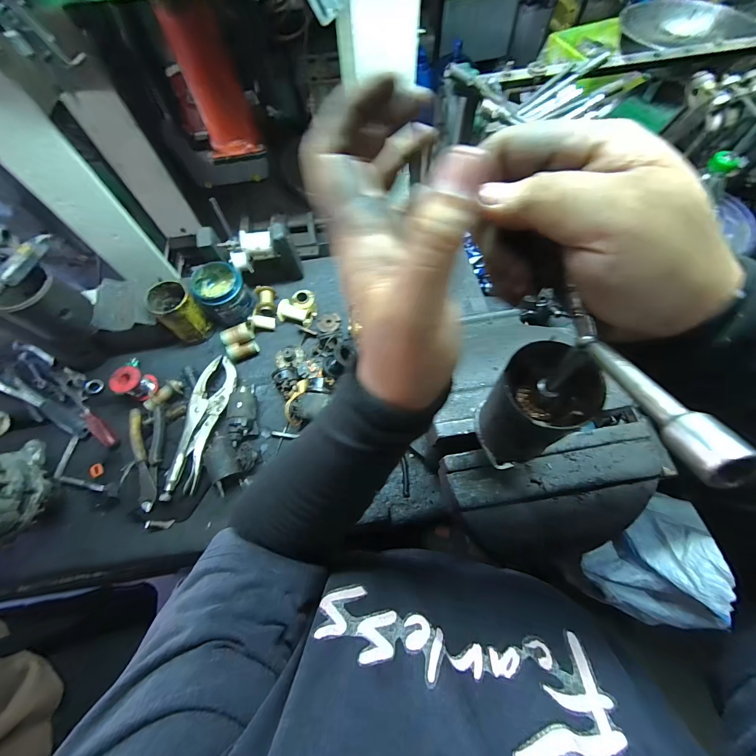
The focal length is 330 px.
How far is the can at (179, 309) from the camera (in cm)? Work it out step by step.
Edges: (155, 284), (204, 341)
True span: about 14.8 cm
Apparent span = sqrt((204 - 155)^2 + (341 - 284)^2) = 75 px
Distance from the camera = focal length * true span / apparent span = 330 * 14.8 / 75 = 65.1 cm
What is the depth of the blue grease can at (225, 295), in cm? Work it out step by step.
Edges: (204, 264), (240, 323)
True span: about 13.9 cm
Apparent span = sqrt((240 - 204)^2 + (323 - 264)^2) = 69 px
Distance from the camera = focal length * true span / apparent span = 330 * 13.9 / 69 = 66.5 cm
